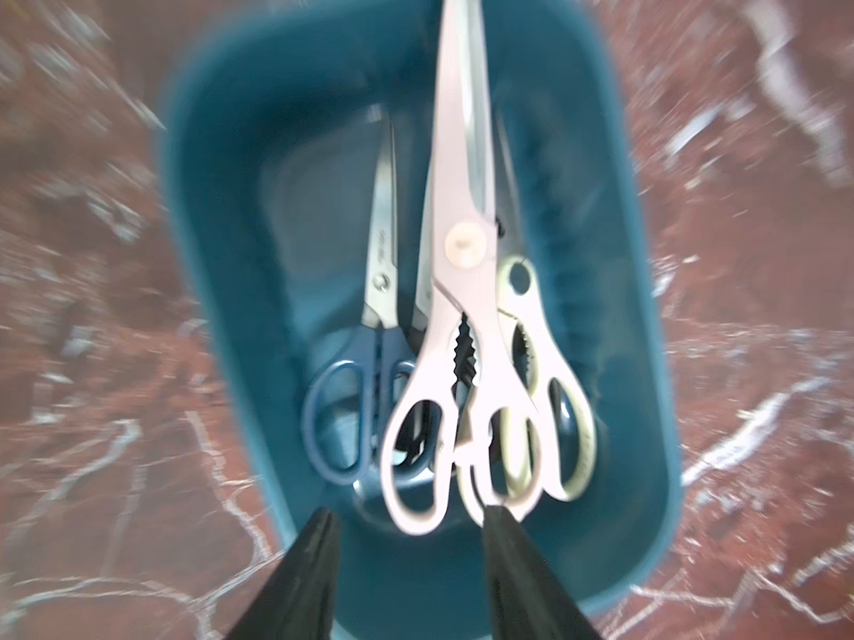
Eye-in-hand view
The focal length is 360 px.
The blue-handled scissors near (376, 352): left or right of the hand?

left

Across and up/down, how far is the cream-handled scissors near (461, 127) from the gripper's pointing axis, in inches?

right: 0.7 inches / up: 3.4 inches

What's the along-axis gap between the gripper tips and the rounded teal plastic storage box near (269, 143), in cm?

roughly 12.6 centimetres

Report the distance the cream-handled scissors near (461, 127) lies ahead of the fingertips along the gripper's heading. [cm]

roughly 7.9 centimetres

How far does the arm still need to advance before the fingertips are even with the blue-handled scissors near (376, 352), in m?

roughly 0.086 metres

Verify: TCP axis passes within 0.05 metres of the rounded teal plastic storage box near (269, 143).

no

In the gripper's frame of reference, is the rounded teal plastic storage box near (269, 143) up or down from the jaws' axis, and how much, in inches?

up: 3.2 inches

